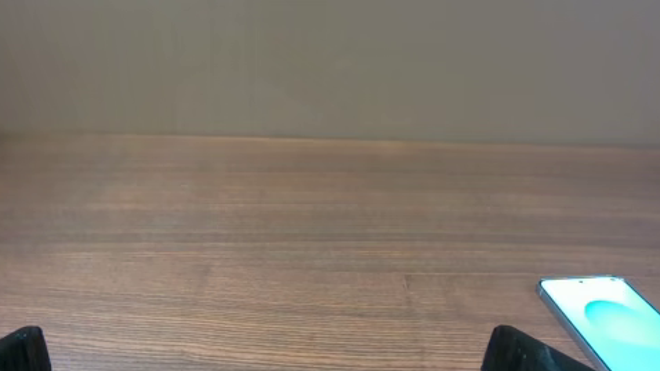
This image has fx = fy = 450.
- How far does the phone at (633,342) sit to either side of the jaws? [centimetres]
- 24.7 centimetres right.
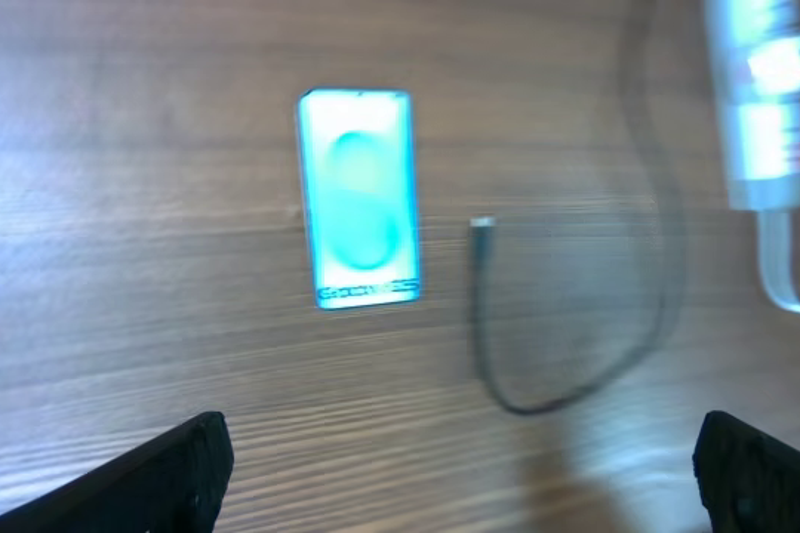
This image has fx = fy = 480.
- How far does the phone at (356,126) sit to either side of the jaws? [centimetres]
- 7.5 centimetres left.
